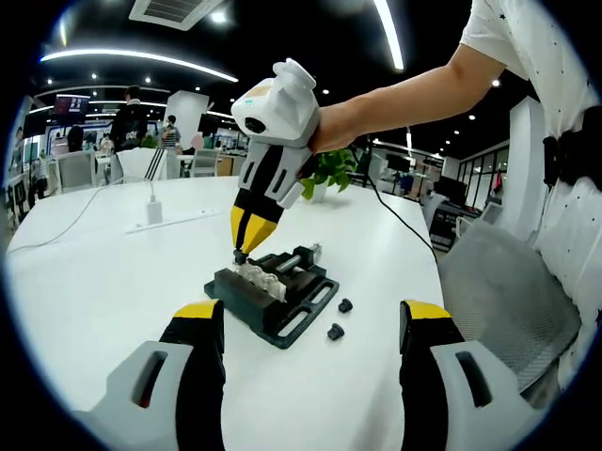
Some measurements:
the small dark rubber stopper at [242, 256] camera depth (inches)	8
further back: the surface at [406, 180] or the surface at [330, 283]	surface at [406, 180]
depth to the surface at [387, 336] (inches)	8
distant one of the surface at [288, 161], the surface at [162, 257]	surface at [162, 257]
